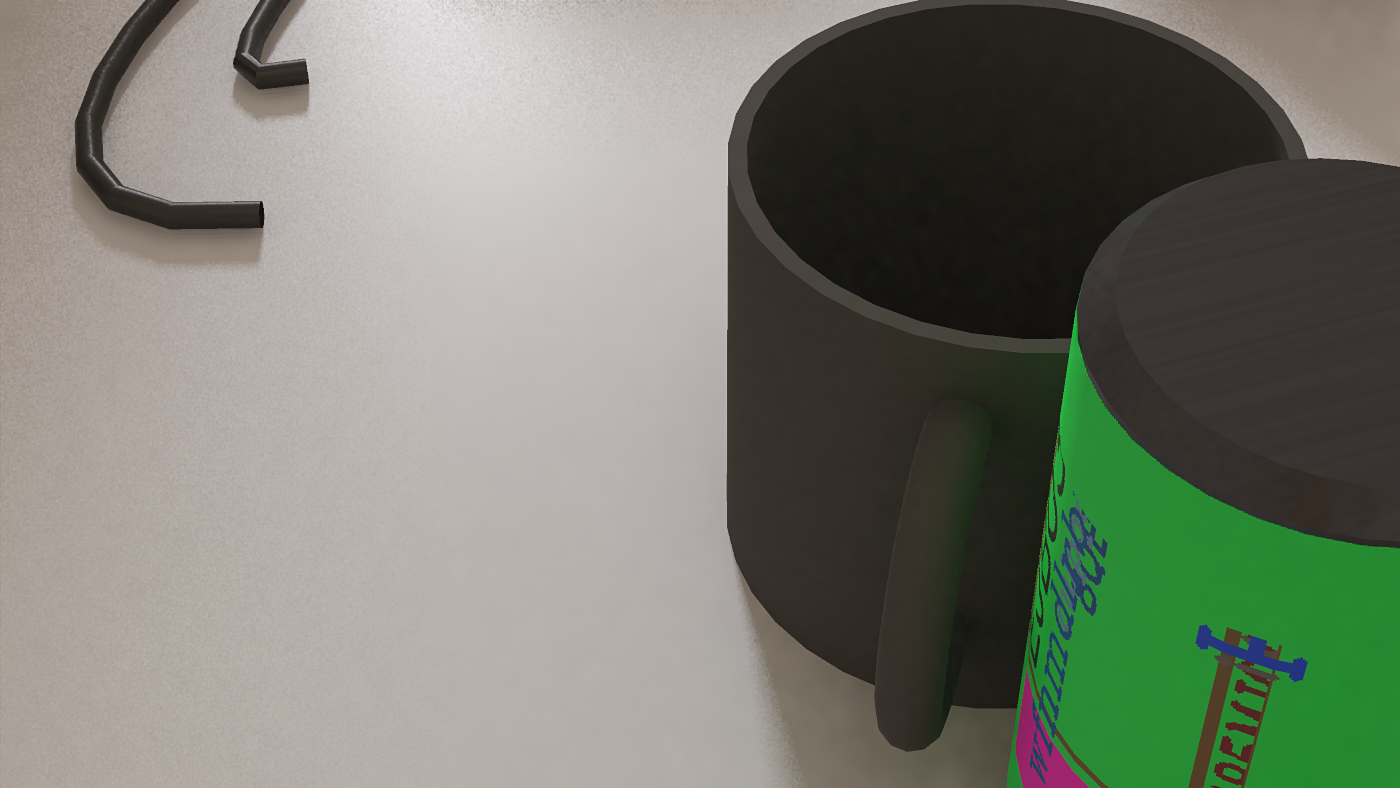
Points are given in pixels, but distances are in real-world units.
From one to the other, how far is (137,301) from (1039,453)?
0.203 m

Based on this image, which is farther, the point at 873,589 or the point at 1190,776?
the point at 873,589

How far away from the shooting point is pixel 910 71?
38.7 cm

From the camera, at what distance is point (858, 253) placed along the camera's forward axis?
411 millimetres

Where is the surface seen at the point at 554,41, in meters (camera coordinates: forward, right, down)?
(0.513, -0.033, -0.081)

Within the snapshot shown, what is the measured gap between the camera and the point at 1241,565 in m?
0.249

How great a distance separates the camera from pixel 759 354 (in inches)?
13.81

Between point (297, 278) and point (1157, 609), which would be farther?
point (297, 278)

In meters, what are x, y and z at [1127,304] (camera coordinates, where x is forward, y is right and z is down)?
(0.262, 0.050, -0.010)

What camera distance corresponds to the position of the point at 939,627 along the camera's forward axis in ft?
1.020

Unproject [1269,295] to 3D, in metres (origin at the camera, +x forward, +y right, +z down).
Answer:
(0.263, 0.067, -0.012)

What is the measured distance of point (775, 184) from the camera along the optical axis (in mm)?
379

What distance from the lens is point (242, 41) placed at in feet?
1.653

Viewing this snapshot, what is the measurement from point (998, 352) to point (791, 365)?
0.038 meters

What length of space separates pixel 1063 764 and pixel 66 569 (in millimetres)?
190

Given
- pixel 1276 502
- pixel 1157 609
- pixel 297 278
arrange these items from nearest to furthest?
pixel 1276 502, pixel 1157 609, pixel 297 278

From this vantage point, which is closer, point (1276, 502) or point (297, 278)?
point (1276, 502)

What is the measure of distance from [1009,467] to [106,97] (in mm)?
249

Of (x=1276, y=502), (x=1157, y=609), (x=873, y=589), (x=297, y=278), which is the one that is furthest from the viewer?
(x=297, y=278)

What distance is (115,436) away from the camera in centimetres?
42.0

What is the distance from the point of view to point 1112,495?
0.856 feet

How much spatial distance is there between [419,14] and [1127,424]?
0.306 metres

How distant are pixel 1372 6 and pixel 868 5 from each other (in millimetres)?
117
